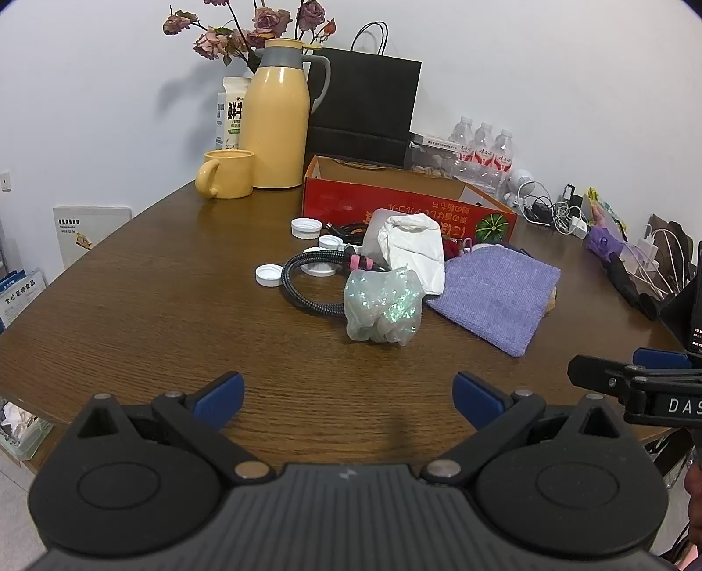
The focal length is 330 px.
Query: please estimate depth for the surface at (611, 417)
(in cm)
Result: 6.7
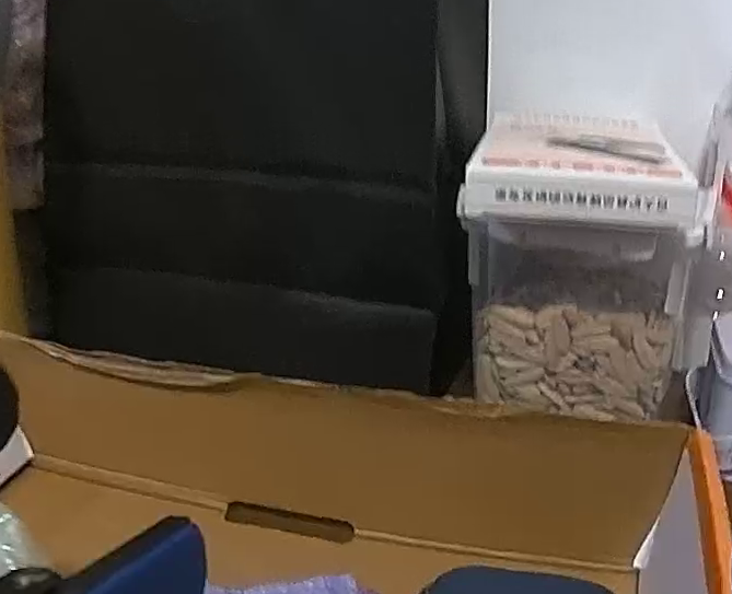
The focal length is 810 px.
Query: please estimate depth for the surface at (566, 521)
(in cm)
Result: 30.2
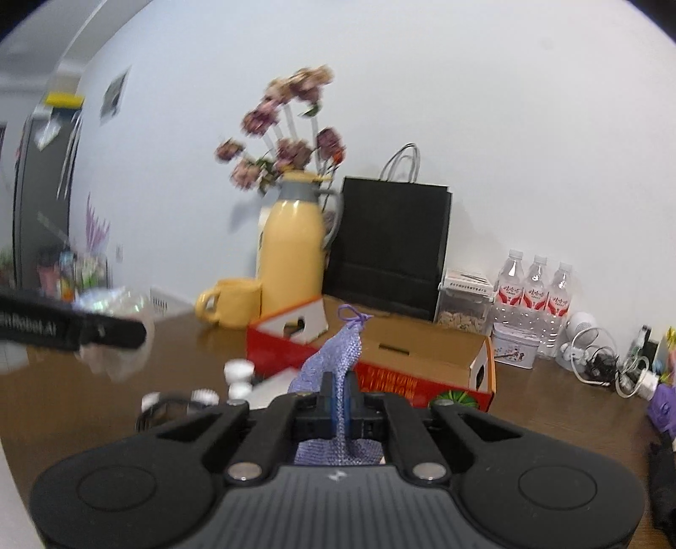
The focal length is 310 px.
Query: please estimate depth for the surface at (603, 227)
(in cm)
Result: 52.1
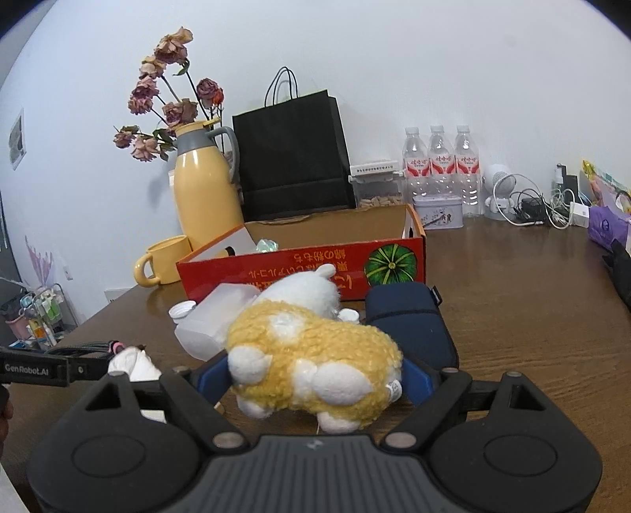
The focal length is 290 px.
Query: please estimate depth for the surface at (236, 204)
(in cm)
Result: 60.2
